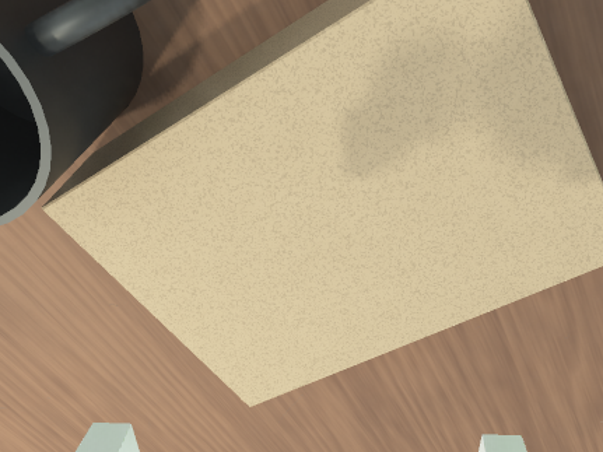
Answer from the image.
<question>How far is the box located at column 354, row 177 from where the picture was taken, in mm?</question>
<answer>around 204 mm</answer>
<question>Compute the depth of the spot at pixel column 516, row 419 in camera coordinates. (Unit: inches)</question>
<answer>around 13.3 in</answer>
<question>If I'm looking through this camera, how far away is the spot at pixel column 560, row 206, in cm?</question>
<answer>around 20.1 cm</answer>
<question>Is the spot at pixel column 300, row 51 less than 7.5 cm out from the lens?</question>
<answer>no</answer>
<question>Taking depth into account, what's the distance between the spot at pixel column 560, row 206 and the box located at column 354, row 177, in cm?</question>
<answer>around 7.6 cm</answer>
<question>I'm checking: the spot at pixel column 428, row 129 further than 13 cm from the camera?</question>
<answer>yes</answer>
